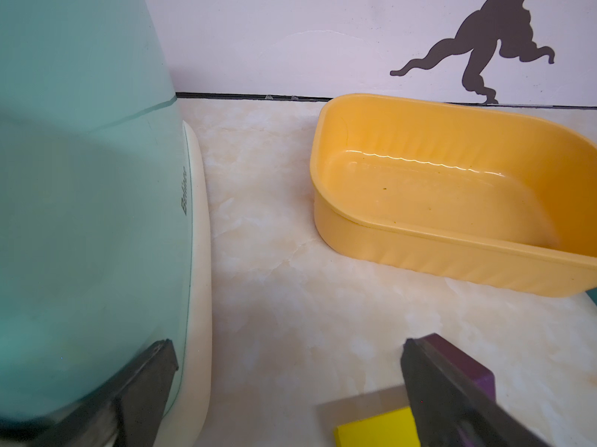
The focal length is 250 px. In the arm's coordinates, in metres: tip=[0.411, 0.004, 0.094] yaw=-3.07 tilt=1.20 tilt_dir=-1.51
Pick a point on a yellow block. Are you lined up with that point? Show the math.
Yellow block: at (386, 430)
Where the gripper would land if it went straight down: (282, 393)
Error right in the image ≈ 0.056 m
Error up in the image ≈ -0.018 m
Image right, in the arm's axes = (cos(yaw), sin(yaw)) = (cos(-3.07), sin(-3.07)) = (-0.997, -0.072)
Image up, in the arm's axes = (-sin(yaw), cos(yaw)) = (0.072, -0.997)
Move = error right × image right + error up × image up = 0.056 × (-0.997, -0.072) + (-0.018) × (0.072, -0.997) = (-0.057, 0.014) m
Target = tip + move = (0.411, 0.004) + (-0.057, 0.014) = (0.354, 0.018) m
Distance to move = √((-0.057)² + 0.014²) = 0.059 m
Lined up (within 0.02 m)? 0.059 ≥ 0.02, so no
